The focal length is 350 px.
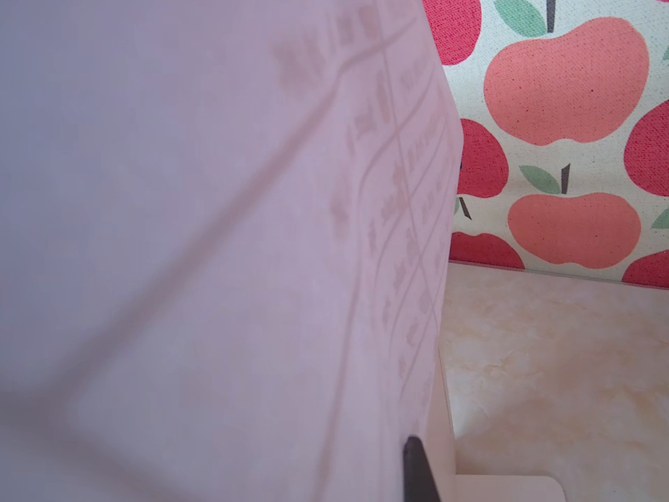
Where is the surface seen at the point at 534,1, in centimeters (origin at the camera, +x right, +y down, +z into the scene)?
(22.7, -26.3, 36.6)

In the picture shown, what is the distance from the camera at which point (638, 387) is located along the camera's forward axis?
350mm

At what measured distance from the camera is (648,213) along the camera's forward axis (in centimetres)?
39.7

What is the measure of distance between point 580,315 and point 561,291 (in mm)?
53

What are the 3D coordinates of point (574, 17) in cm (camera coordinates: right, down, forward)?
(26.4, -24.0, 34.8)

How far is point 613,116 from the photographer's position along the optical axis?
369 millimetres

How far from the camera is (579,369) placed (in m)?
0.400

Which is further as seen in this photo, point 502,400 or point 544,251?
point 544,251

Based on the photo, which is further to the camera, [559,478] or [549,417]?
[549,417]

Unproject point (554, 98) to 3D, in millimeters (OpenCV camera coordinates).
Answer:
(280, -181, 405)

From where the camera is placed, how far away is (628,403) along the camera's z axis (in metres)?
0.345

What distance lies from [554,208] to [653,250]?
0.141 m

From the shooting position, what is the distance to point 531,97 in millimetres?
423

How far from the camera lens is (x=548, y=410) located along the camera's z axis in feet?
1.269

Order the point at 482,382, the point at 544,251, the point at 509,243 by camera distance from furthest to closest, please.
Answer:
the point at 509,243
the point at 544,251
the point at 482,382

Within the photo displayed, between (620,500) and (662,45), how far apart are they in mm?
432

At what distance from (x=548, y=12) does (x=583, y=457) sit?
1.525 feet

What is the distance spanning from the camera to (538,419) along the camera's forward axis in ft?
1.270

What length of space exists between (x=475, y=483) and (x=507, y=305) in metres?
0.255

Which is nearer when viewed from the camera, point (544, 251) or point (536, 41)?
point (536, 41)

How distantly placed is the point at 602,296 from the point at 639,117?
234mm

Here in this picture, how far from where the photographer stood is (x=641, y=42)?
31.9cm

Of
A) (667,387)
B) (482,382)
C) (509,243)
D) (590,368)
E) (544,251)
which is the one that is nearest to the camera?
(667,387)
